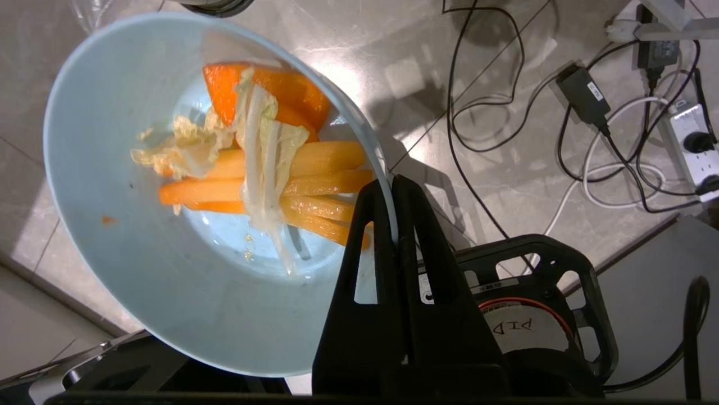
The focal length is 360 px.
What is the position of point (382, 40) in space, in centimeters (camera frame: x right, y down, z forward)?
(4.1, -33.0, 73.0)

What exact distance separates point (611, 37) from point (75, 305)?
1501mm

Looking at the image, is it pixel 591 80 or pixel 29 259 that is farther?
pixel 29 259

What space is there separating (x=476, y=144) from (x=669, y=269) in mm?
468

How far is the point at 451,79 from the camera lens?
2.436ft

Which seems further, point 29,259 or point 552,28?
point 29,259

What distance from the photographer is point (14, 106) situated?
0.868m

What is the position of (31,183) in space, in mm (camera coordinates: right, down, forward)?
(-867, -53, 940)

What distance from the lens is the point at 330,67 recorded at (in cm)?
76.1

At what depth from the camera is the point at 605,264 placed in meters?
0.868

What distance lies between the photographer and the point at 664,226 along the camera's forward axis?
813 millimetres

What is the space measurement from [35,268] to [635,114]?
159.1 centimetres

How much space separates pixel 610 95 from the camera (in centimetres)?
72.2

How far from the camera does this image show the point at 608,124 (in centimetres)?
74.1

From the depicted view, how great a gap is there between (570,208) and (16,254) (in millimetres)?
1502

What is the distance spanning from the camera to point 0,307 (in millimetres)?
994
